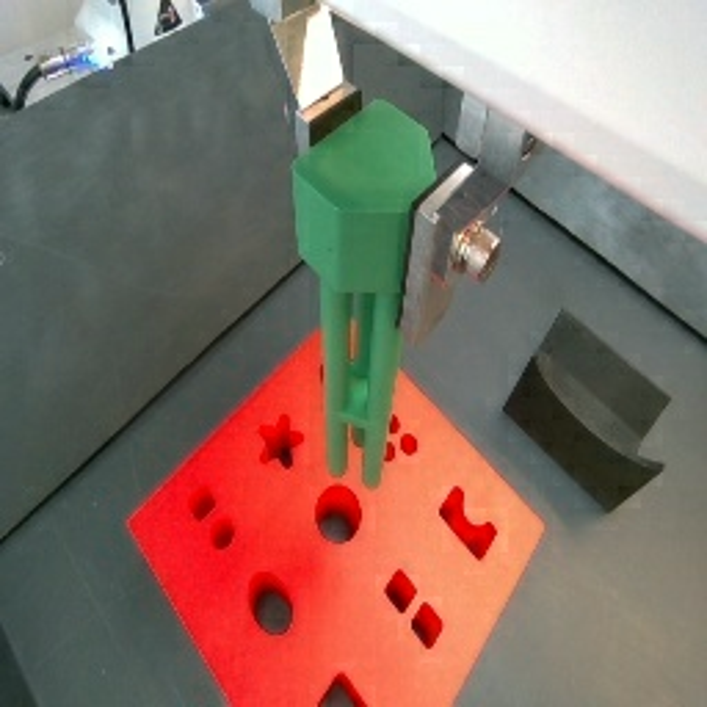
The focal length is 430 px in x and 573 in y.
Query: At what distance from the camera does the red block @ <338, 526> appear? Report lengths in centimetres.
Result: 37.1
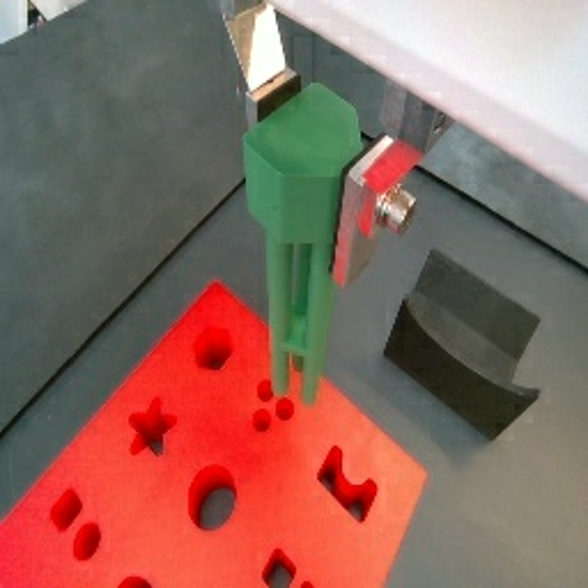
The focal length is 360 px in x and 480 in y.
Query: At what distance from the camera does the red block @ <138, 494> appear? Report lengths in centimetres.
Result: 26.1
